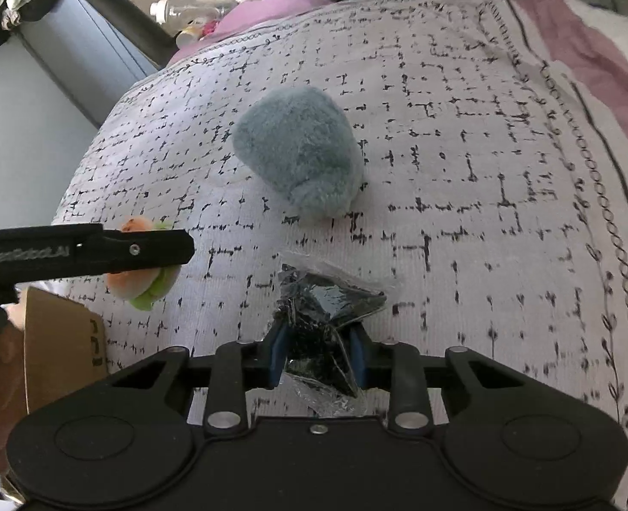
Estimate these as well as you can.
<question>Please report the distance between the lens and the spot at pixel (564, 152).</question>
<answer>about 7.3 in</answer>
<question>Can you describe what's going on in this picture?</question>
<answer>A black gripper holds a small clear packet with dark contents above a bed-like surface covered in patterned fabric, with a fuzzy blue-grey object and a few other items around it.</answer>
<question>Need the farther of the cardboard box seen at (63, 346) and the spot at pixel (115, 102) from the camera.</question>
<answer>the spot at pixel (115, 102)</answer>
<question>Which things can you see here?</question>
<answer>I can see a black gripper, a clear packet with black contents, a fuzzy blue-grey object, an orange and green object, a piece of brown cardboard, a clear container and patterned fabric.</answer>
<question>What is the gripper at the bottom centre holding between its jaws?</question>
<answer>It is a clear plastic packet with something black inside.</answer>
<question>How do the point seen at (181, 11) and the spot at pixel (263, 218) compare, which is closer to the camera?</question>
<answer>the spot at pixel (263, 218)</answer>
